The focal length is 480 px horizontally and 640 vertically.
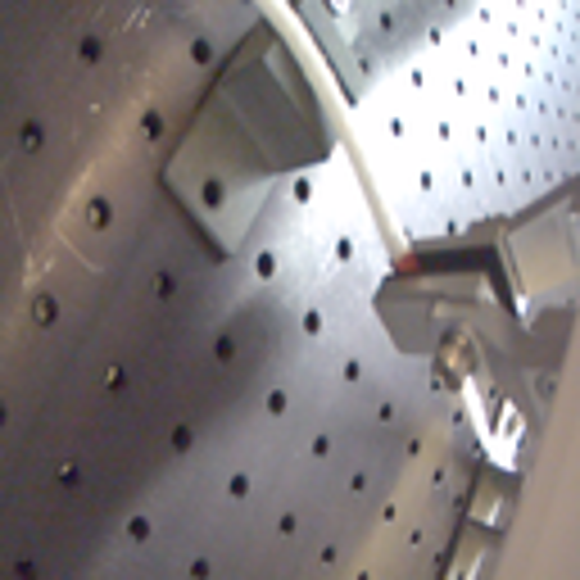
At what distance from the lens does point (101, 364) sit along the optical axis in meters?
0.121

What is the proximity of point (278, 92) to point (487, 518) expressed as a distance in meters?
0.210

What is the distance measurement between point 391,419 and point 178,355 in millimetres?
96

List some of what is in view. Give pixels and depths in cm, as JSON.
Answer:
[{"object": "grey clip", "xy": [246, 133], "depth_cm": 14.1}]

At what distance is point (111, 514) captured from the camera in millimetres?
123

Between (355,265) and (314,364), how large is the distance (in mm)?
32

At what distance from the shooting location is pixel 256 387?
152mm

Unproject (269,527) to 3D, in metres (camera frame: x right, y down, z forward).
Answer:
(-0.009, 0.061, 0.157)

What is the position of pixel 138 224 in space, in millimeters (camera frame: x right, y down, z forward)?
(-43, -14, 126)

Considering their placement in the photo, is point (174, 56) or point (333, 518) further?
point (333, 518)

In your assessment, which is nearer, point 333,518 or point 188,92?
point 188,92

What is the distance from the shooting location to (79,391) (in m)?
0.118

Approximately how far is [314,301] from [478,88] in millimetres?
134

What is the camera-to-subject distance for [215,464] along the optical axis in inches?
5.65

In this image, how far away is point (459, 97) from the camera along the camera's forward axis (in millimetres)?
215

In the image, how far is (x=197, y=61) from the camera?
0.478ft

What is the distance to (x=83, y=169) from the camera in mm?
116

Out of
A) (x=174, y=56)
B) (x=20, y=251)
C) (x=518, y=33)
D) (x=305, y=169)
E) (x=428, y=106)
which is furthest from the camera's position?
(x=518, y=33)
